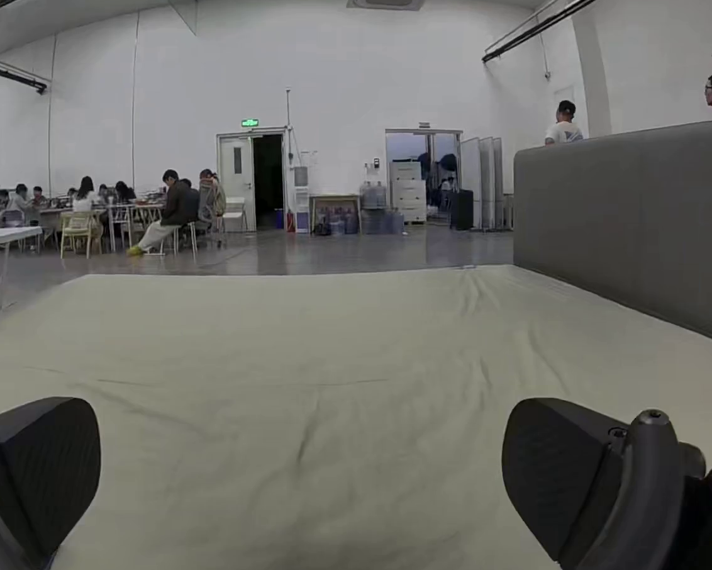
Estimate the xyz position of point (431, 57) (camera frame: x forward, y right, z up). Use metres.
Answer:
(6.560, 1.797, 4.757)

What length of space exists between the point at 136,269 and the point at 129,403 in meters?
3.96

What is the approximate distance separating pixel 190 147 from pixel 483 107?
6439 mm

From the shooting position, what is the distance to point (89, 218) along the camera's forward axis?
13.692 ft

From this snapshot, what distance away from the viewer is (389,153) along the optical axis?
7295 mm

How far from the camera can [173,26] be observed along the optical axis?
5.56m

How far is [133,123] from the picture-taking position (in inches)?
237.71

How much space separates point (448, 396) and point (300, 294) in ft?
2.40

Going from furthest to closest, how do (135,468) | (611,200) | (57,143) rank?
1. (57,143)
2. (611,200)
3. (135,468)

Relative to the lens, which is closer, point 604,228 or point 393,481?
point 393,481

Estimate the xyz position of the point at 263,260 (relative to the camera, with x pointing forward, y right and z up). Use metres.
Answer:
(4.546, -1.195, 0.312)

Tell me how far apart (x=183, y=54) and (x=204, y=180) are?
3.51 metres

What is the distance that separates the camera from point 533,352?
73.1 cm

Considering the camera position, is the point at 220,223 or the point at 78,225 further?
the point at 220,223

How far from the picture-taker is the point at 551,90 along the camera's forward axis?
272.53 inches

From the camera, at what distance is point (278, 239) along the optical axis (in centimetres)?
616.1

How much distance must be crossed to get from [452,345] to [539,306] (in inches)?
15.48

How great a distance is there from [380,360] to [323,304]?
1.372ft

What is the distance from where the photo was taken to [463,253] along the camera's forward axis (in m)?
4.96

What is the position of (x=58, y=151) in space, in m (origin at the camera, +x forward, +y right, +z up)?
(5.847, -6.799, 2.873)

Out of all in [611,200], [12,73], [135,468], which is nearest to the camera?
[135,468]

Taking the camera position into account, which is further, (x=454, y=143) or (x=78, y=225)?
(x=454, y=143)

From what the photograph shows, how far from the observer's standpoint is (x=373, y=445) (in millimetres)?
484
